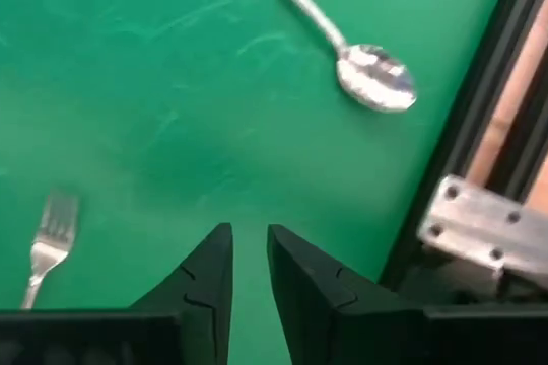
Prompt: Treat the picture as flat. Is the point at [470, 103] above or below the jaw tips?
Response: Above

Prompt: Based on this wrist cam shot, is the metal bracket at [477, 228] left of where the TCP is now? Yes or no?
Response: No

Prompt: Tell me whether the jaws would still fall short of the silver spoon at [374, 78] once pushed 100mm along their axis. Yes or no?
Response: Yes

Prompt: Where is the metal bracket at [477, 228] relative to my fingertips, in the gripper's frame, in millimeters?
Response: Right by 183mm; down by 66mm; forward by 128mm

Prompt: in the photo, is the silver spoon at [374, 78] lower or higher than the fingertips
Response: Higher

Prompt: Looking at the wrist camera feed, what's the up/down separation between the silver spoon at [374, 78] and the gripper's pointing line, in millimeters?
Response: Up by 43mm

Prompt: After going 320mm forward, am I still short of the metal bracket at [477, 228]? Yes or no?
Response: No

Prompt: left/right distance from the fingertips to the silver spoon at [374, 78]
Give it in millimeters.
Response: Right by 96mm

